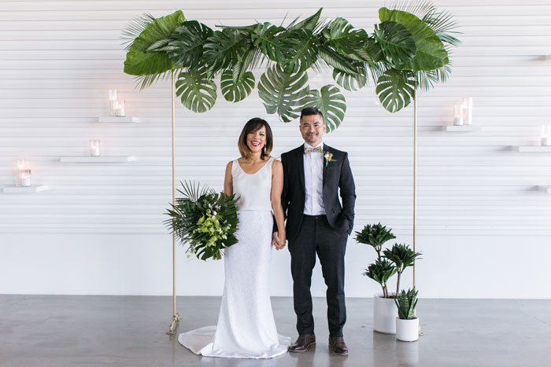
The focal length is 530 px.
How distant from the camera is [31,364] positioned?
353cm

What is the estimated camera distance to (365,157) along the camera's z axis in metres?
5.14

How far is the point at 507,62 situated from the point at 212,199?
3210mm

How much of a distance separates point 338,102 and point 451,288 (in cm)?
217

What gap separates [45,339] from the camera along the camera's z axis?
13.2 ft

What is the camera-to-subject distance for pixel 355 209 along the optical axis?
5.14 metres

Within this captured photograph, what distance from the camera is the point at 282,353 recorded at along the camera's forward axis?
3.67 meters

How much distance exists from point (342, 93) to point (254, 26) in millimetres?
1299

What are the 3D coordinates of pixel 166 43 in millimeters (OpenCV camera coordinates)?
(-841, -1080, 4098)

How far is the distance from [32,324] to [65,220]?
1.23 m

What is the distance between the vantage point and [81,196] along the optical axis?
5.28 metres

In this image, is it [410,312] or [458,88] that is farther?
[458,88]

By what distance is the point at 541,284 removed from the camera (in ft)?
17.0

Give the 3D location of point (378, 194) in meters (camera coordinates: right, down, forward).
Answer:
(1.00, 0.11, 5.16)

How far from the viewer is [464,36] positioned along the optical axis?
5.00 m

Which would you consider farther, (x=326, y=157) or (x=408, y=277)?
(x=408, y=277)

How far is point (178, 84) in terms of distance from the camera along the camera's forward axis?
176 inches

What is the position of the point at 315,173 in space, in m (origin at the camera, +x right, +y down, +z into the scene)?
(0.28, -0.07, 3.77)

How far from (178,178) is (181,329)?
5.14 feet

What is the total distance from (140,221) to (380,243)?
2.44m

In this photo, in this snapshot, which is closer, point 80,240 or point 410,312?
point 410,312
